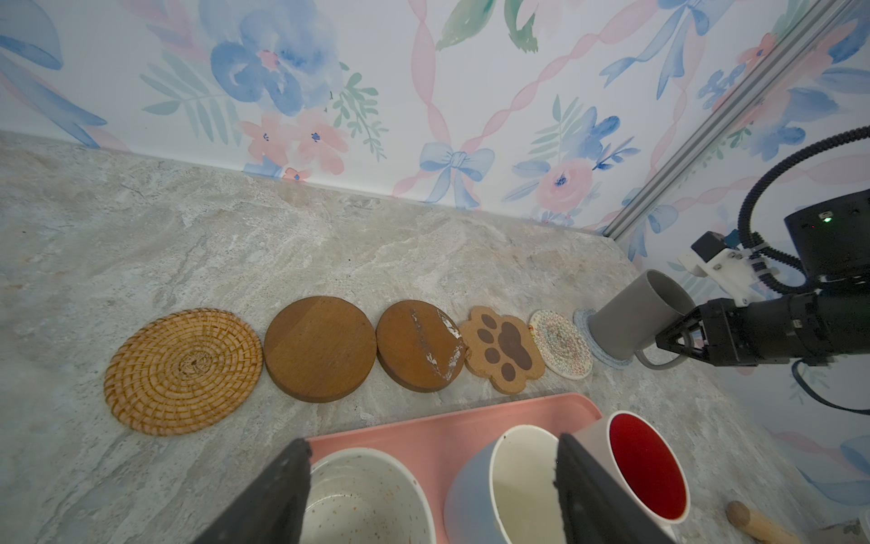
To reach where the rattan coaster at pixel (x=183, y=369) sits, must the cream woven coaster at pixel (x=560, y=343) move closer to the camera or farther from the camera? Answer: closer
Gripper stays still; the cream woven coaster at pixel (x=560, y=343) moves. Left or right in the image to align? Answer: left
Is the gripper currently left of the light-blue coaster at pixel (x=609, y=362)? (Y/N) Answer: Y
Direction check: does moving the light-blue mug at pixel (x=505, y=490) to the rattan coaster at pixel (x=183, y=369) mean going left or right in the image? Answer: left
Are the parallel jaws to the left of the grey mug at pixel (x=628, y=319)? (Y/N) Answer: Y
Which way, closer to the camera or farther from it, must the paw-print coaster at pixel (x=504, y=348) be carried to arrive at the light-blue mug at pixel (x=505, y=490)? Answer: closer
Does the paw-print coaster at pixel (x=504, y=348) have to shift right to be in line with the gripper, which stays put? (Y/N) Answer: N
